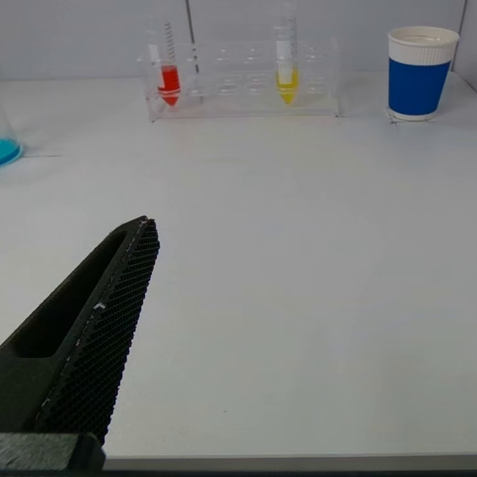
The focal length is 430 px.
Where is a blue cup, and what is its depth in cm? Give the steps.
Location: (421, 48)
Edges: (424, 26), (424, 120)
Size in the image = 120 − 26 = 94 px
Real size ≈ 10.9 cm
Depth = focal length × real size ÷ size in the image = 430 × 10.9 ÷ 94 = 49.9 cm
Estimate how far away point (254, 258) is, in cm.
32.6
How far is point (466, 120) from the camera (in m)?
0.52
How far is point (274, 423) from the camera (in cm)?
22.1
